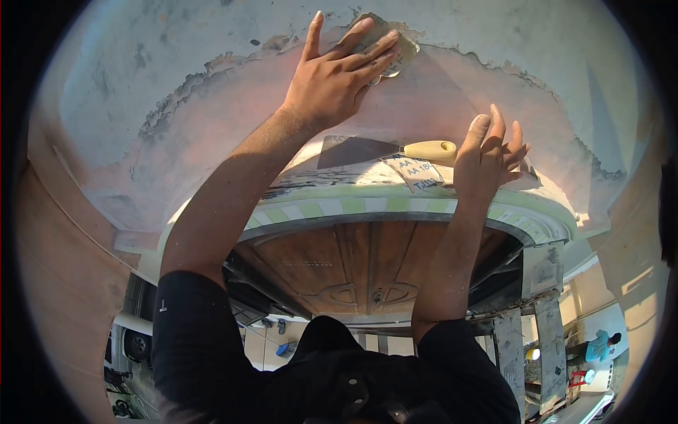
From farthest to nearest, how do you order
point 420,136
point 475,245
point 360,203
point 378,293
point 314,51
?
point 378,293
point 360,203
point 420,136
point 475,245
point 314,51

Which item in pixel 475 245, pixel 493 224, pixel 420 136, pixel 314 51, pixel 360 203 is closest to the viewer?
pixel 314 51

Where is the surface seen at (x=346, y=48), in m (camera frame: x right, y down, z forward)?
(0.000, -0.201, 0.210)

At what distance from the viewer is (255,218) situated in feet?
1.79

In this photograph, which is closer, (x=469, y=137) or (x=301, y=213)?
(x=469, y=137)

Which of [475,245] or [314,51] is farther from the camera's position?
[475,245]

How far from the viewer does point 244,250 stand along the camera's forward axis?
971 mm

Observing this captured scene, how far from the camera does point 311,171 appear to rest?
0.31 meters

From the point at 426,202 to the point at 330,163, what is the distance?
0.27m

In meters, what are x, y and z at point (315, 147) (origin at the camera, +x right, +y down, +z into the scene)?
(-0.049, -0.103, 0.333)

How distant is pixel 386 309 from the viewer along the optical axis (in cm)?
212.8

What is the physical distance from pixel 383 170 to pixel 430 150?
7.5 cm

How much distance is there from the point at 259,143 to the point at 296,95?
7.5 centimetres

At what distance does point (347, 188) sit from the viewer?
0.30 m

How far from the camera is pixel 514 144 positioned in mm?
230

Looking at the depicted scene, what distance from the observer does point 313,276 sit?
121.5 cm

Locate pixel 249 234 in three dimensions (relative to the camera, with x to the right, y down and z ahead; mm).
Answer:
(-292, 66, 607)

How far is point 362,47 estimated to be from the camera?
0.22m

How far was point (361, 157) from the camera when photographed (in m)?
0.31

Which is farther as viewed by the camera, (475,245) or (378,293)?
(378,293)

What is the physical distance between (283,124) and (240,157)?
6.6 cm

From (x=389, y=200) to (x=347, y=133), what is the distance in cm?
19.4

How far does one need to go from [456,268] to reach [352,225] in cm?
49.7
